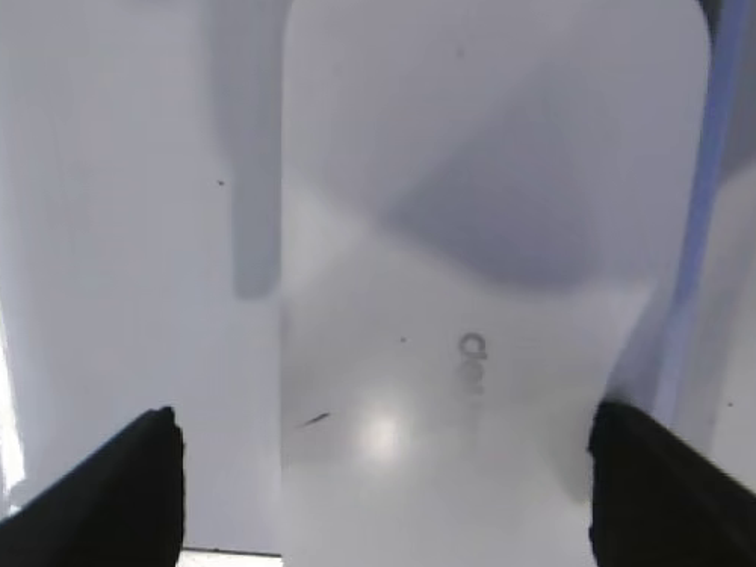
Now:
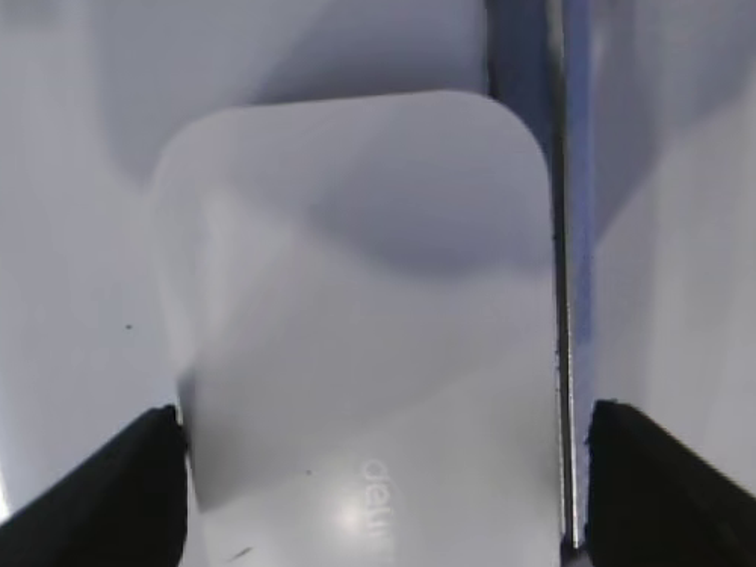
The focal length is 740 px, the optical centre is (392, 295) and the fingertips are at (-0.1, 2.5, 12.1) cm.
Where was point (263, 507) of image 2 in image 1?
[346, 374]
